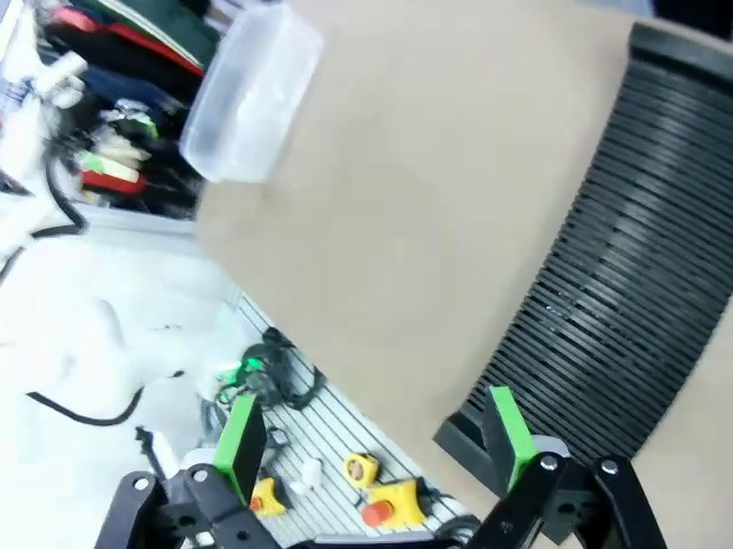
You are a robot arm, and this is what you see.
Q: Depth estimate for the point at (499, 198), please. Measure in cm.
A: 43.2 cm or so.
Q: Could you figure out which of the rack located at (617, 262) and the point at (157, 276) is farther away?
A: My answer is the point at (157, 276).
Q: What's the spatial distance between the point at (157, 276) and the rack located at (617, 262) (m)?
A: I get 1.962 m.
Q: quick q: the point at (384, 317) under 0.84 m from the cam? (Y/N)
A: Y
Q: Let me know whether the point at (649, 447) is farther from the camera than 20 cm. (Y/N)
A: Y
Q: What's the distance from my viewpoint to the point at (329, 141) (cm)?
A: The point at (329, 141) sits about 62.0 cm away.
